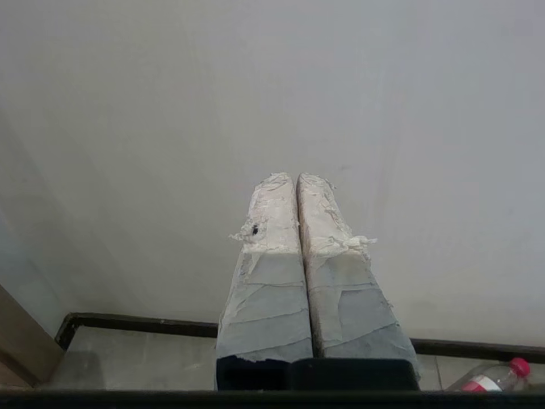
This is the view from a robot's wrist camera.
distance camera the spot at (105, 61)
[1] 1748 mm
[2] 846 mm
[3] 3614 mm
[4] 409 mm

4

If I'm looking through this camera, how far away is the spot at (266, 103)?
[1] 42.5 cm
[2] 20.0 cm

1

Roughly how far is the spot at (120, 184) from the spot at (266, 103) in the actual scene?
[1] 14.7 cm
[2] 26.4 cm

2

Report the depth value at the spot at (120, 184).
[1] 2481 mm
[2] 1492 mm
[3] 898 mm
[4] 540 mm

4

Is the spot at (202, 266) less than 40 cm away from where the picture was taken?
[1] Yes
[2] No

2

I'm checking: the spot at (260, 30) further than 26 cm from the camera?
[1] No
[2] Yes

2

